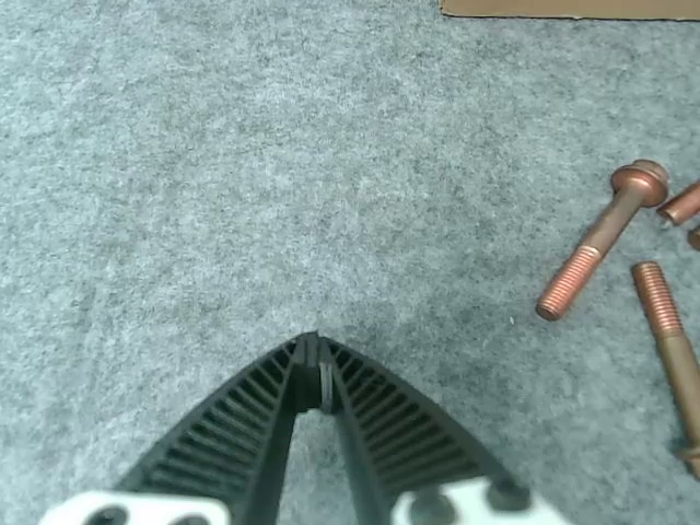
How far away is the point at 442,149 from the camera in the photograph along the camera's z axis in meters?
0.208

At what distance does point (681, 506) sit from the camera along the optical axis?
6.20 inches

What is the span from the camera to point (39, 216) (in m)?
0.188

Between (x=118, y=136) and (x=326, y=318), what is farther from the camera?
(x=118, y=136)

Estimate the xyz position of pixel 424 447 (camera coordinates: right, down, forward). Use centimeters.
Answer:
(1.4, 3.3, 8.9)

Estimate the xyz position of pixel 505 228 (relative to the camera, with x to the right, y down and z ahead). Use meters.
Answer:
(0.062, -0.014, 0.194)

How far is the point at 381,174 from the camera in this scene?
202mm

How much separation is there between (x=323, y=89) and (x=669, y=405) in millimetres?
182

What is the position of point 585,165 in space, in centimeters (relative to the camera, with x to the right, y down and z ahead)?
(9.9, -4.1, 20.8)

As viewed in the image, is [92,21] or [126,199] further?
[92,21]

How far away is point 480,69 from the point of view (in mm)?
227

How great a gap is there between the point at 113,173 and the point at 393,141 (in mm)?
114

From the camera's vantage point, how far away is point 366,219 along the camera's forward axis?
19.4 cm

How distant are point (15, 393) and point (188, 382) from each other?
0.056 meters

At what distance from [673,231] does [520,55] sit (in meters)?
0.103

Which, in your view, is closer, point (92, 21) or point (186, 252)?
point (186, 252)

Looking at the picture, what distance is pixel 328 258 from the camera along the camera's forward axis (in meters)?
0.186

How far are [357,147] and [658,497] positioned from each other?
0.539ft

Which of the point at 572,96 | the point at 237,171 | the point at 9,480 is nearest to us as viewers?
the point at 9,480

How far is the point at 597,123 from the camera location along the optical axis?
21.7 cm

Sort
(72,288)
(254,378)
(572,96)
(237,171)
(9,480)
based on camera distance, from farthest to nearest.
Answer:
(572,96) > (237,171) > (72,288) > (9,480) > (254,378)

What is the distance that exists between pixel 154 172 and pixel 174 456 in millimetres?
138

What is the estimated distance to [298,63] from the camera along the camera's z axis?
0.224 meters
